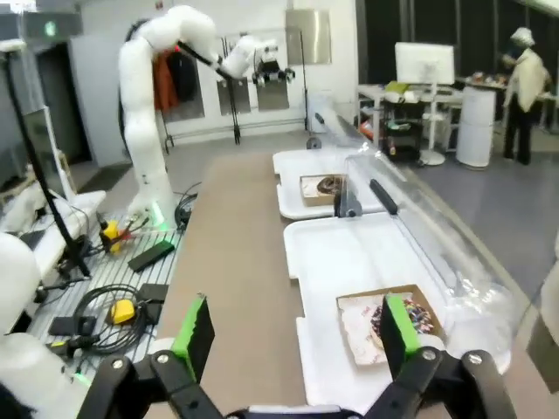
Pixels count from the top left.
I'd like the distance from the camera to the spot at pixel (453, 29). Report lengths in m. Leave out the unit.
3.51
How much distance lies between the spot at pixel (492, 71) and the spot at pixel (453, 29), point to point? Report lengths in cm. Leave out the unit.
97
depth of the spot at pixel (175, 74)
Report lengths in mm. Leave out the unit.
3638
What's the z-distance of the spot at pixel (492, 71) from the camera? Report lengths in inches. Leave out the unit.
150
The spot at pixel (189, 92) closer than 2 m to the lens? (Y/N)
N.
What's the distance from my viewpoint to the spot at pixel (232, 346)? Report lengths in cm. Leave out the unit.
46
